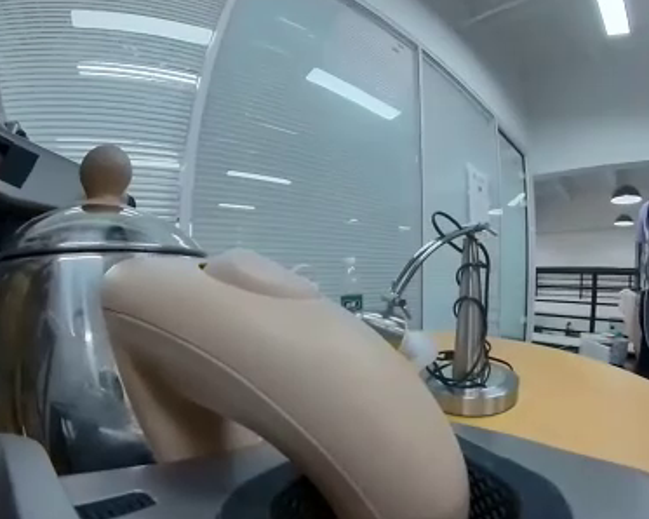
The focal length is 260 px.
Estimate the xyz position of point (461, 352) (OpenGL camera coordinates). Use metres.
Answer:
(0.181, -0.126, -0.305)

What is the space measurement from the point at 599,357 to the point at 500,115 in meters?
2.51

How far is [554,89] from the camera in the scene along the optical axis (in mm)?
2179

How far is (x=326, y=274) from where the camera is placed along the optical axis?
41.25 inches

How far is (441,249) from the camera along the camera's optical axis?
1443 millimetres

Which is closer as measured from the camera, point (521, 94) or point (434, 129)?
point (434, 129)

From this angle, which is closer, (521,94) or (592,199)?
(521,94)

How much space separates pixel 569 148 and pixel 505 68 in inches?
47.08

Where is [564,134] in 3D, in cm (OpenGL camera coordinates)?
(263.8, 158.3, -211.1)

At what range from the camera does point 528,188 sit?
2.42 m

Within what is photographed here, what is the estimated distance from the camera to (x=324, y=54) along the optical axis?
1.06 m

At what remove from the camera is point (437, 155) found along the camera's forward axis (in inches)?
57.30

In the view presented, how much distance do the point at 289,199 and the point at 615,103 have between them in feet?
11.92

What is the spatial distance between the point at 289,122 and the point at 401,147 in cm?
60.9

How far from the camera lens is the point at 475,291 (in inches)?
12.01

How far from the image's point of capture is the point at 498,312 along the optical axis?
75.98 inches

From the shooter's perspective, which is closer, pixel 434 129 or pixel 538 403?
pixel 538 403
